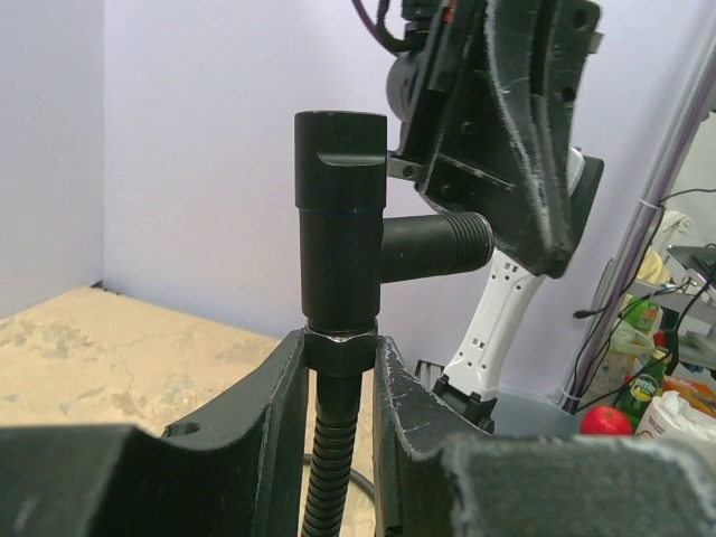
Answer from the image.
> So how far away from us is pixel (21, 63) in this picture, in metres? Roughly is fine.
0.69 metres
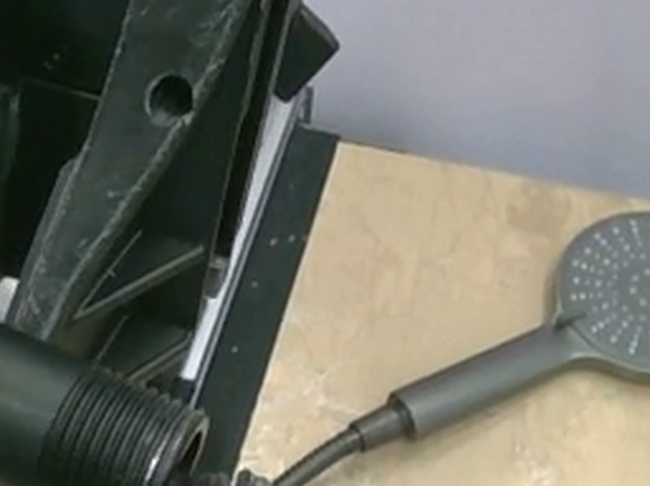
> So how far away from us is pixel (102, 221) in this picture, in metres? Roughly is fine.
0.18 metres
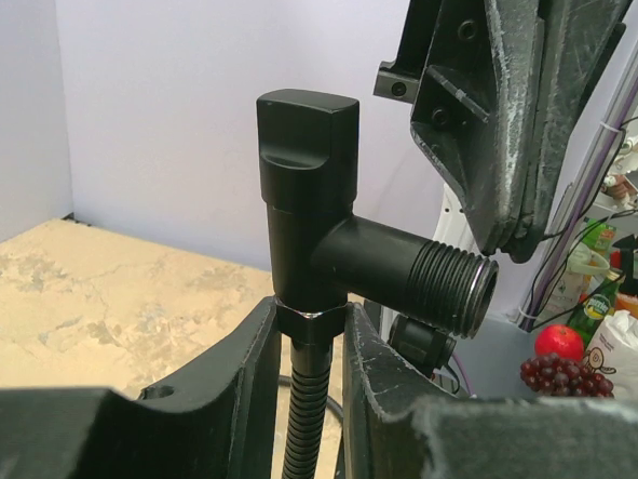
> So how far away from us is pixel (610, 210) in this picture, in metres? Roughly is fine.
0.73 metres
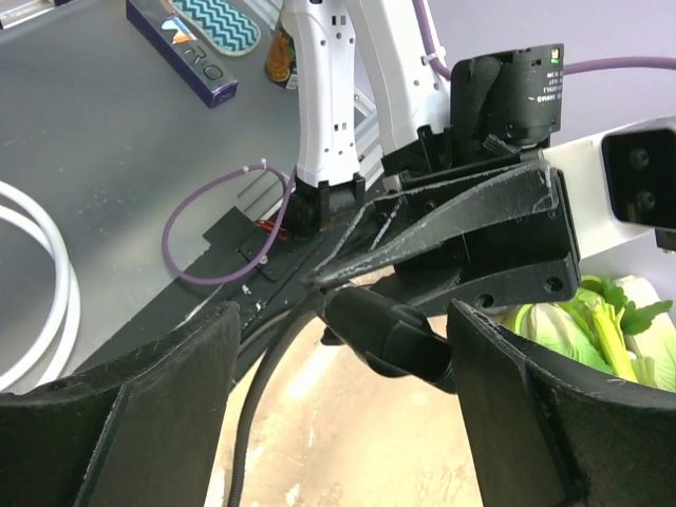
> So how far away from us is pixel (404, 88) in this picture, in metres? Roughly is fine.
0.32 metres
